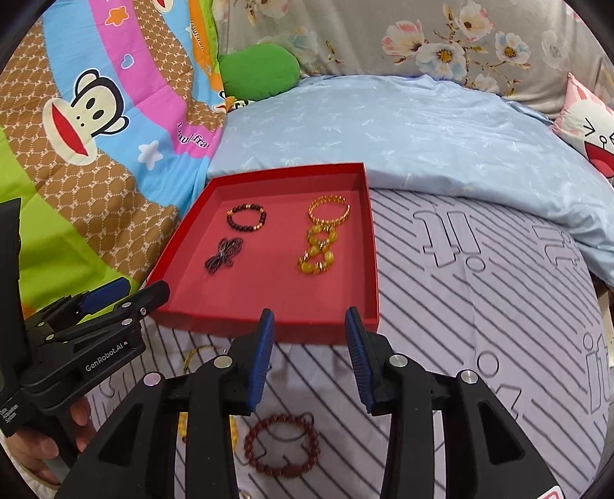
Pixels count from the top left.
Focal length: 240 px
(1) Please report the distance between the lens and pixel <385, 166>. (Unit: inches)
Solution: 12.9 in
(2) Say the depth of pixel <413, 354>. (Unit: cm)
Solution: 18.2 cm
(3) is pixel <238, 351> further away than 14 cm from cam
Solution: no
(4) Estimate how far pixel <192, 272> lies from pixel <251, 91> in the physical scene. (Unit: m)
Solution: 0.777 m
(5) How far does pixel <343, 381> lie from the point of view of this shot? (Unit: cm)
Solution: 17.9 cm
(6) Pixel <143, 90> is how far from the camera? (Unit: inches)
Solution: 14.1 in
